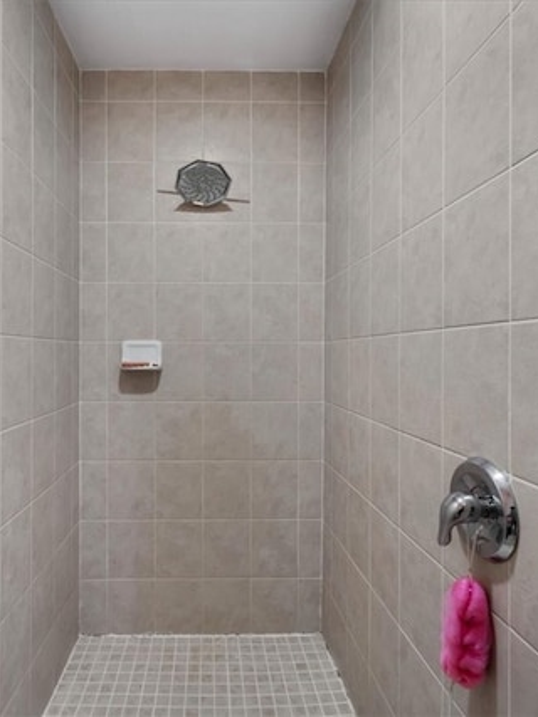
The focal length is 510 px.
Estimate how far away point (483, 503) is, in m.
0.932
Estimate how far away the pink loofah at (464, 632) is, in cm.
94.5
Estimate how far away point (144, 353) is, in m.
2.303
